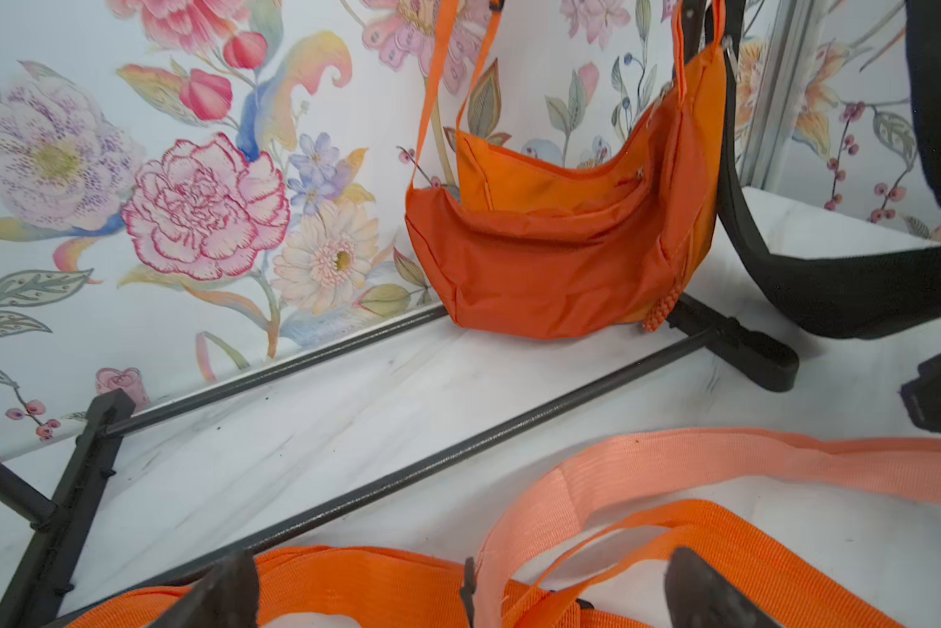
Question: To hide the strap @ column 870, row 295, which half of the photo should you cover, the left or right?
Answer: right

Question: Rotating the image by a half turn, which half holds the strap @ column 870, row 295, right or left?
Answer: left

